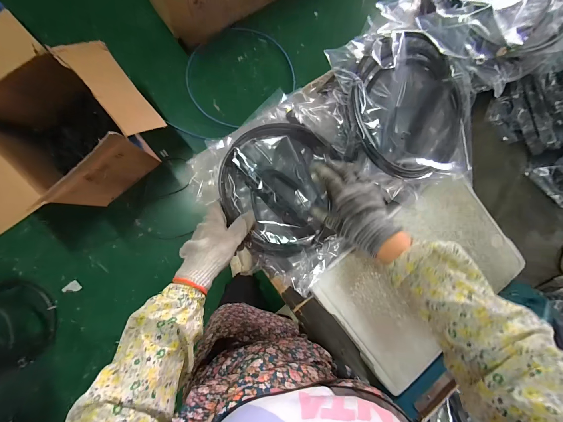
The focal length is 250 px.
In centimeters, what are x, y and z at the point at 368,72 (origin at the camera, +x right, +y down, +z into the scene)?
(14.5, -23.0, 42.3)

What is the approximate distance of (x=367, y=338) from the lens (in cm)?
48.6

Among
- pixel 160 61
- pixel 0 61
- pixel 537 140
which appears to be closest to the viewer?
pixel 537 140

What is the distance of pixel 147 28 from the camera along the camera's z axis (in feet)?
4.738

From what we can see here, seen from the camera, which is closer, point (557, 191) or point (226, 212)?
point (226, 212)

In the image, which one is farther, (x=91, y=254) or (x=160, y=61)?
(x=160, y=61)

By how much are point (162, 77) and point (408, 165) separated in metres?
1.684

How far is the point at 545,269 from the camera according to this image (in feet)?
2.072

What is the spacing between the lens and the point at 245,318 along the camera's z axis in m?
0.704

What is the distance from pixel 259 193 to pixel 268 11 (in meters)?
1.329

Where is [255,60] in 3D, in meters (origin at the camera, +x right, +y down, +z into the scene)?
(-0.131, -0.765, 1.298)

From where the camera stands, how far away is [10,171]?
0.832 m

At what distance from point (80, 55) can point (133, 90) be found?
0.680ft

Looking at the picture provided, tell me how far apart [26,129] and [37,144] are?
0.236ft

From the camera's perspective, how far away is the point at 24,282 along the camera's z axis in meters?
1.205

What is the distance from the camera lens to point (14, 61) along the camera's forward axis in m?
0.900

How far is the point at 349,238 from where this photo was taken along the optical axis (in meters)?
0.360

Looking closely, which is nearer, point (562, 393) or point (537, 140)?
point (562, 393)

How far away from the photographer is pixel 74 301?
1141mm

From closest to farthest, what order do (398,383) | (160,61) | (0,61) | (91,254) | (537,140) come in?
(398,383) < (537,140) < (0,61) < (91,254) < (160,61)

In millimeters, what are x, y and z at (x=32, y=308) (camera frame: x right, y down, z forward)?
(-1177, 460, 1207)

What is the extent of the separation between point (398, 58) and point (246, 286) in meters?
0.994

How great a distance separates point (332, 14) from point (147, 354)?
1712mm
